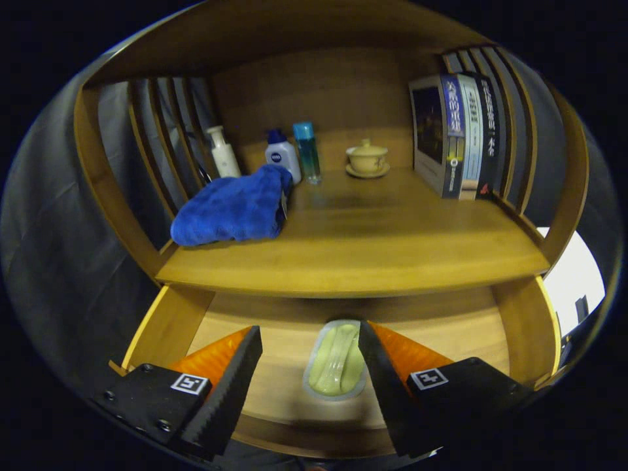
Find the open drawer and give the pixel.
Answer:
(473, 333)

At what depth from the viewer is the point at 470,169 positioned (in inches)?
9.54

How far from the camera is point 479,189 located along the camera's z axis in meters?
0.257

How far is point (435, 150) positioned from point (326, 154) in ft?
0.833

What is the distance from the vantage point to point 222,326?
0.942ft

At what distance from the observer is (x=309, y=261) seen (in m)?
0.230

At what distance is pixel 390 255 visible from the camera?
214 mm

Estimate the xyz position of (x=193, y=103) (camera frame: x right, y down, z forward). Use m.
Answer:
(-0.266, -0.341, 0.313)

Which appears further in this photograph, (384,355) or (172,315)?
(172,315)

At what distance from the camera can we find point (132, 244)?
0.209 meters

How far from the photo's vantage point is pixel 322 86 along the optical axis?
34.1 cm

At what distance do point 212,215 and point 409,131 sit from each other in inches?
17.16

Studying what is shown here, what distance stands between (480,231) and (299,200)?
295 millimetres

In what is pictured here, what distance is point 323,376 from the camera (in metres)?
0.186

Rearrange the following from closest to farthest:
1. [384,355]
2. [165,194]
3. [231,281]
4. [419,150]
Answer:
1. [384,355]
2. [231,281]
3. [165,194]
4. [419,150]

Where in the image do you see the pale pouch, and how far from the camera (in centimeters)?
[337,364], 19.6 centimeters

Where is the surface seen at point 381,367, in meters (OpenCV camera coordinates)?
(0.035, 0.078, 0.084)

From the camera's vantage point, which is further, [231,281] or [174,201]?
[174,201]

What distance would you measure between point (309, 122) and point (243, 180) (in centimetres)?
22.1
